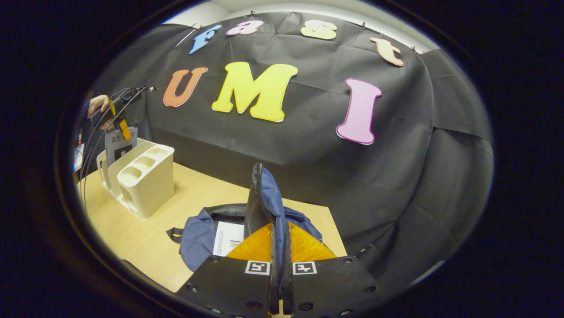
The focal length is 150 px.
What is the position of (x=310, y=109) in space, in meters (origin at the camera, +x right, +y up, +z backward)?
(0.127, 0.287, -0.523)

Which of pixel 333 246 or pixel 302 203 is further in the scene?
pixel 302 203

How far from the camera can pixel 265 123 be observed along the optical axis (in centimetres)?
57.7

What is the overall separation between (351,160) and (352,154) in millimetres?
26

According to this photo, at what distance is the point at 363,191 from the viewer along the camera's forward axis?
1.920 ft

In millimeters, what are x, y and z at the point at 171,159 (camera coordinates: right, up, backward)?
(-369, 51, -393)

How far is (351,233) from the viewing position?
649mm

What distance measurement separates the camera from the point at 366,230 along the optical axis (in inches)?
24.42

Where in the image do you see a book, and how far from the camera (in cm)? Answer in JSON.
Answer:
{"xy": [227, 238], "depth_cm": 32.8}

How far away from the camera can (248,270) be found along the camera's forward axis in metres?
0.061

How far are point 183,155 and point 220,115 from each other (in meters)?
0.350

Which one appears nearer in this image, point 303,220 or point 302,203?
point 303,220

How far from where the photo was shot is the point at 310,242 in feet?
0.334

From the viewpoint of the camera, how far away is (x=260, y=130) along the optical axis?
589 mm

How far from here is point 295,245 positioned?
9.9 cm

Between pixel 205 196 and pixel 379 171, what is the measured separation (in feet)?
2.467

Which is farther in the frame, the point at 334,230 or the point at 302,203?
the point at 302,203

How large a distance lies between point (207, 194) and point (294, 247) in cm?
54.0

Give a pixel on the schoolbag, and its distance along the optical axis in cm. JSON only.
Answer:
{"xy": [198, 238], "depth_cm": 29.3}
